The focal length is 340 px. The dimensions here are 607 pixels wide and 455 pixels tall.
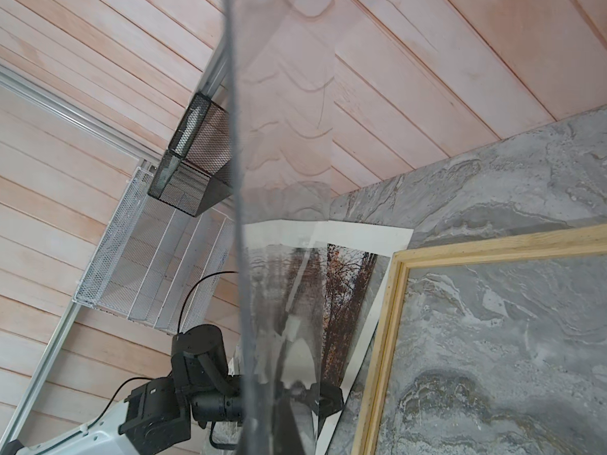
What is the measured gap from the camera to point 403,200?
613 millimetres

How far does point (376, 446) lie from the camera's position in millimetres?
456

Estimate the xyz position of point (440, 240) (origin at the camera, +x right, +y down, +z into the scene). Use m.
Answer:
(0.193, 0.017, 0.514)

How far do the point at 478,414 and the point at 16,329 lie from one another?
37.13 inches

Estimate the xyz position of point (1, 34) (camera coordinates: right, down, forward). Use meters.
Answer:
(-0.635, -0.381, 0.649)

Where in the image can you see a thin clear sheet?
(278, 137)

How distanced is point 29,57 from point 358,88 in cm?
73.1

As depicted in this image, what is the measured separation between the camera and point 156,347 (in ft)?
2.955

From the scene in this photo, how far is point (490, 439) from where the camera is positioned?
35.9cm

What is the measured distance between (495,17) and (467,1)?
0.107 feet

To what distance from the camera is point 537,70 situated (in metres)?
0.400

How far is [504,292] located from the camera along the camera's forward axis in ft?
1.340

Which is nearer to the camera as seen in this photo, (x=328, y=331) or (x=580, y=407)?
(x=580, y=407)

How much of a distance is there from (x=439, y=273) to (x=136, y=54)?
0.614m

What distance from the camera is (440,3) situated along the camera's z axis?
1.215 ft

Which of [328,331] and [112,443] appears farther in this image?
[328,331]

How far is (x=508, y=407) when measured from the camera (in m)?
0.359

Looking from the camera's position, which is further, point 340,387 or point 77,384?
point 77,384
